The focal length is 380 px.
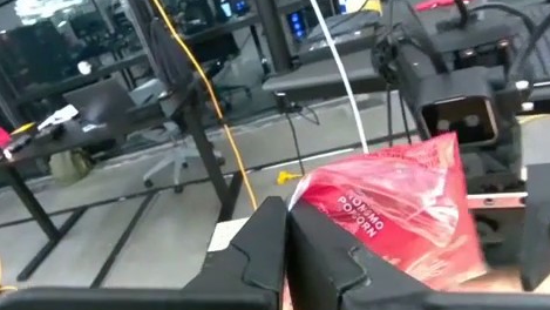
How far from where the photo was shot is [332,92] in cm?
84.3

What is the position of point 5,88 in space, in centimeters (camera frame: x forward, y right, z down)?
(339.3, -257.2, -63.1)

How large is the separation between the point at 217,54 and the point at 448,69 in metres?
3.26

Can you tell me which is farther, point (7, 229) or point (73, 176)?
point (73, 176)

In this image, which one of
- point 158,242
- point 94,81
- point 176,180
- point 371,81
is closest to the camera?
point 371,81

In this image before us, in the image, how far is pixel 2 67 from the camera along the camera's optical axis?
337.6cm

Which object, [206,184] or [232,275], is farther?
[206,184]

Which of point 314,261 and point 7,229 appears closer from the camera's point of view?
point 314,261

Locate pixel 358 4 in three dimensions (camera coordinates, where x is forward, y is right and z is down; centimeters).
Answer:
(108.1, 23.3, -42.6)

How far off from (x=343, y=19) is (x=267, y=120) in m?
2.35

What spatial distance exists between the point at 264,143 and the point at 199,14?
1.28 meters

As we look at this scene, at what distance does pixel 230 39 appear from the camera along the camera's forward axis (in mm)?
3339

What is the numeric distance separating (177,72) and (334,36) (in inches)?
63.24

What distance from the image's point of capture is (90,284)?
204.3cm

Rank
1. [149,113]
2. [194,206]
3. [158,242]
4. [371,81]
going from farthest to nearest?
[194,206] > [158,242] > [149,113] > [371,81]

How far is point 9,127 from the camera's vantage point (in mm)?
3497

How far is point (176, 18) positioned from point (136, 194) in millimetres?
1548

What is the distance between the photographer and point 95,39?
333.9 centimetres

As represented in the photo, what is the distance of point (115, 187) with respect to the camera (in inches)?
122.17

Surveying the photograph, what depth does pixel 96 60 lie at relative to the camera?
11.198 feet

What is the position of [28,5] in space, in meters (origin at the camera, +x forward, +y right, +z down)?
(3.192, -2.210, -1.343)

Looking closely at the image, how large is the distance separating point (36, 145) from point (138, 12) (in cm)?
137.1

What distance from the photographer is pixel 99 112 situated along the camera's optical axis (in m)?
1.94
